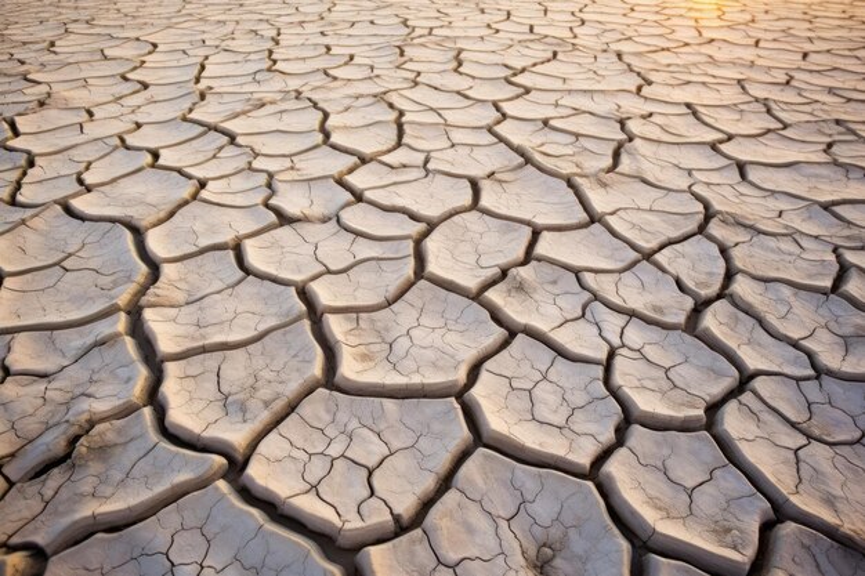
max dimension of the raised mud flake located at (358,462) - 25 centimetres
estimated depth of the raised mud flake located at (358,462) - 71 centimetres
